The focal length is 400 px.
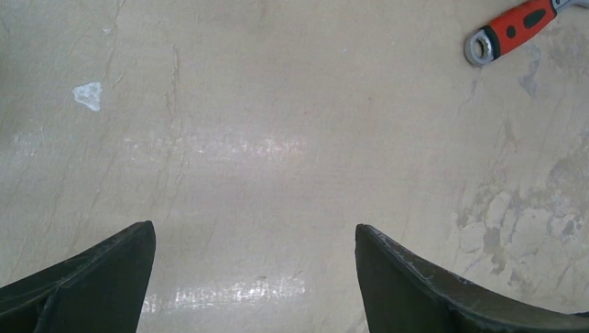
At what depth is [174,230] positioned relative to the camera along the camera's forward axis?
25.4cm

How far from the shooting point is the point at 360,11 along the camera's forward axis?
325 millimetres

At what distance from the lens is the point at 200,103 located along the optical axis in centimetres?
26.3

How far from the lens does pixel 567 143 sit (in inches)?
17.91

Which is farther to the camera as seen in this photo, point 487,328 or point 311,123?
point 311,123

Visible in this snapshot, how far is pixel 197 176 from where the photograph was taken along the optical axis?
26.1 centimetres

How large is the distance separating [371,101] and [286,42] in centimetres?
8.7

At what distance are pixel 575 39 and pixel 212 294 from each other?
487 millimetres

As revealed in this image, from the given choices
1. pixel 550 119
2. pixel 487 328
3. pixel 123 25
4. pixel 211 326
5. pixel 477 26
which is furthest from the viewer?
pixel 550 119

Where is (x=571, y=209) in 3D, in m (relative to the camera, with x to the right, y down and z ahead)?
(0.309, 0.049, 0.457)

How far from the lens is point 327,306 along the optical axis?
308mm

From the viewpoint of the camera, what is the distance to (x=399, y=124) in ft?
1.12

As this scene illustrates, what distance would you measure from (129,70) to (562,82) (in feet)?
1.49

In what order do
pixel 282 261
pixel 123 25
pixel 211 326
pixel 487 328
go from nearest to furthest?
pixel 487 328 → pixel 123 25 → pixel 211 326 → pixel 282 261

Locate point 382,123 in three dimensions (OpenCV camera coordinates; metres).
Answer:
(0.073, -0.036, 0.334)

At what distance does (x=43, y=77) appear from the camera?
0.721 feet

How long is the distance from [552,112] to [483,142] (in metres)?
0.12

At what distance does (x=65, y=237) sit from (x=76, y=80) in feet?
0.31

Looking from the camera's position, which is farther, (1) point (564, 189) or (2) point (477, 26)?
(1) point (564, 189)

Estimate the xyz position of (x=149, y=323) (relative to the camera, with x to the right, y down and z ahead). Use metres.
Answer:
(-0.093, 0.100, 0.246)

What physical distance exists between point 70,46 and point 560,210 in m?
0.49

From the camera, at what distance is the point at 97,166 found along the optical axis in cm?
23.3
